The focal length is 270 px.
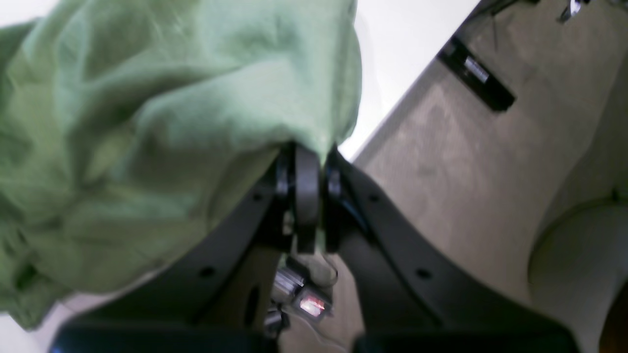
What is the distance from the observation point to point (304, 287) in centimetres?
92.1

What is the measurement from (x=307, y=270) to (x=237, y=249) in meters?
0.967

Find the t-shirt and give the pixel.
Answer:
(161,122)

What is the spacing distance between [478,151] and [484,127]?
3.39 inches

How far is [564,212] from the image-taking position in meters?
1.013

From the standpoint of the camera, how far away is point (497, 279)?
104.7cm

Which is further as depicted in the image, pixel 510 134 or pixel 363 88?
pixel 510 134

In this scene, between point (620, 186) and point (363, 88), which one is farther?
point (620, 186)

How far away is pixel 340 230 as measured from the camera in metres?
0.094

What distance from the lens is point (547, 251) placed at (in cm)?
98.4

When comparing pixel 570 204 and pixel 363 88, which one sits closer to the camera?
pixel 363 88

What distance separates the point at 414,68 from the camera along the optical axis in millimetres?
215

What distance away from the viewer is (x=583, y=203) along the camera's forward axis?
1.011 metres

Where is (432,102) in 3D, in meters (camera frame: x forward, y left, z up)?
(0.904, -0.396, 0.251)

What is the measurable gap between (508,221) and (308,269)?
0.770 meters

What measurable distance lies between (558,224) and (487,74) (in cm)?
64.8

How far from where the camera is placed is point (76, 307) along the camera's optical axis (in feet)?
0.723

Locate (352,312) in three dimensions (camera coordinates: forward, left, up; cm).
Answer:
(103.5, -14.5, -52.2)
